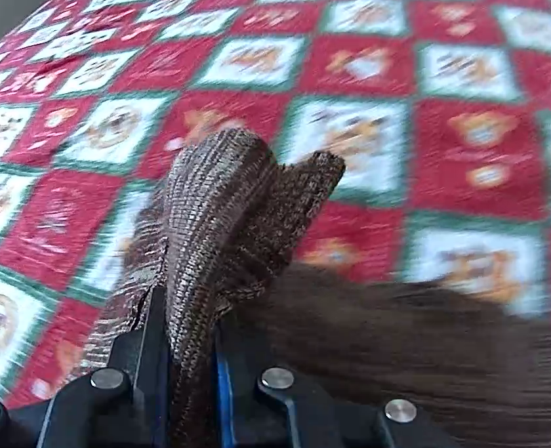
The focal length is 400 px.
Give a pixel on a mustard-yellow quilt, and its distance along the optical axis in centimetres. Not in the image
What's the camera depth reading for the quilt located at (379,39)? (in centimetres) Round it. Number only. 33
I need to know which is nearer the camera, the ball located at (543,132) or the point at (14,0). Not found
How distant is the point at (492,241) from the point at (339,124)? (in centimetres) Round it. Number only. 13
